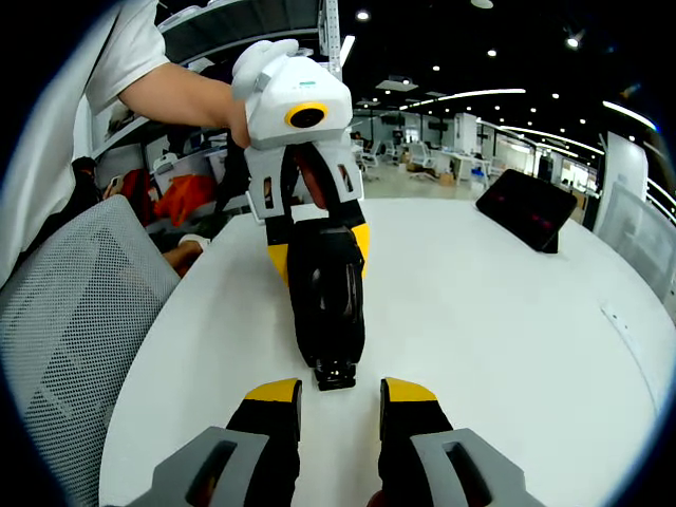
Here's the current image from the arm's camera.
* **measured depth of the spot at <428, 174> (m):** 4.09
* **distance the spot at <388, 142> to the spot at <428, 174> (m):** 1.49
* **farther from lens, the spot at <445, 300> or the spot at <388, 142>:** spot at <388, 142>
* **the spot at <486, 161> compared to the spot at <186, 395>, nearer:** spot at <186, 395>
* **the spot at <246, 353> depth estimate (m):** 0.16
